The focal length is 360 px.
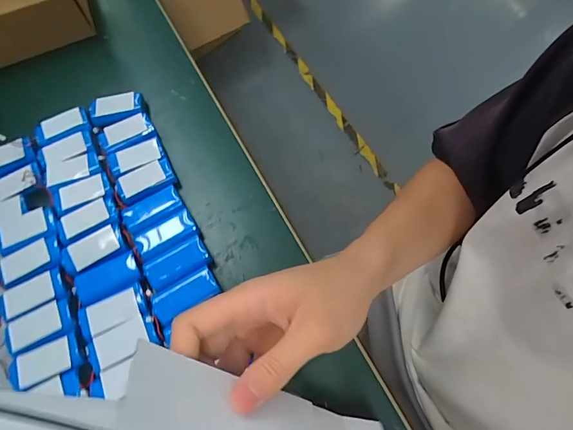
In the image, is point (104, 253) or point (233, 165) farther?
point (233, 165)

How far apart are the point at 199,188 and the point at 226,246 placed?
0.083 meters

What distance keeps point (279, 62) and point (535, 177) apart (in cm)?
123.1

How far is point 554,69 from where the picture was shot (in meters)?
0.278

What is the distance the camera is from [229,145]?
446 mm

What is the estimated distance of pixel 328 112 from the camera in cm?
133.4

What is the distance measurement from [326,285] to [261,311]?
0.045 meters

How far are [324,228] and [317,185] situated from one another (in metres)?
0.151

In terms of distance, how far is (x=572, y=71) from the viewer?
25.6cm

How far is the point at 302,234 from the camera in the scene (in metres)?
1.258

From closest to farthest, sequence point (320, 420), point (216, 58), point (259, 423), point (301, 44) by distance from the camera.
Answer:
point (259, 423), point (320, 420), point (216, 58), point (301, 44)

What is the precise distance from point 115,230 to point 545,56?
1.431 ft

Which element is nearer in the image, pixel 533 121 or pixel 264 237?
pixel 533 121

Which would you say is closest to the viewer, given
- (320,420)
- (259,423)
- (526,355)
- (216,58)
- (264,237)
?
(259,423)

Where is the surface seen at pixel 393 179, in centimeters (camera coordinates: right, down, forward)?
(35.5, -11.9, 120.8)

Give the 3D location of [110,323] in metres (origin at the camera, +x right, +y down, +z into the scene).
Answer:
(-0.174, 0.107, 0.359)

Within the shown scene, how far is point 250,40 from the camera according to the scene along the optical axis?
4.219 ft

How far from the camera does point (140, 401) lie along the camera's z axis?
0.542 feet

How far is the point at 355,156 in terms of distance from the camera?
1.208 m

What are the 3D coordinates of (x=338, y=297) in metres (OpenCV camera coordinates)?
(0.033, 0.052, 0.230)

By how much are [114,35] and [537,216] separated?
60.0 centimetres

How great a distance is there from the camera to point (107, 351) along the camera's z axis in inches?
13.78
